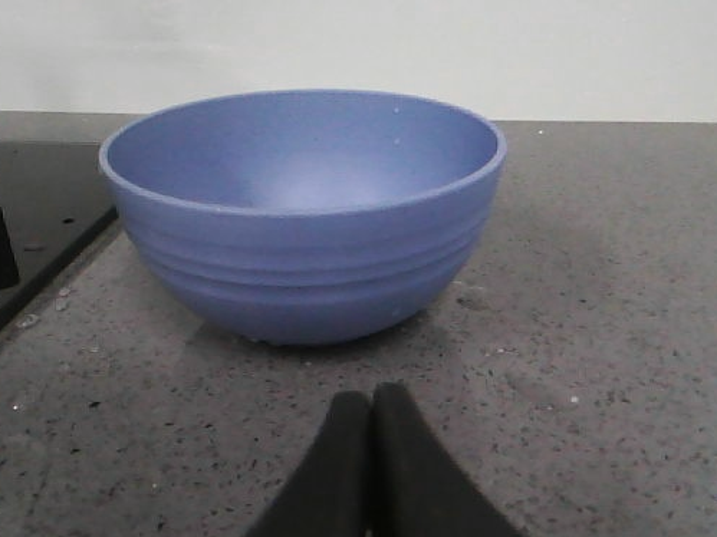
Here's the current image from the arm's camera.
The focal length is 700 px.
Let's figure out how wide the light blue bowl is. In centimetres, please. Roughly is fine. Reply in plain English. Measured across, the light blue bowl comes to 12 cm.
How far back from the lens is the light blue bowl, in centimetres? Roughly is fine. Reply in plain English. The estimated depth of the light blue bowl from the camera is 20 cm.
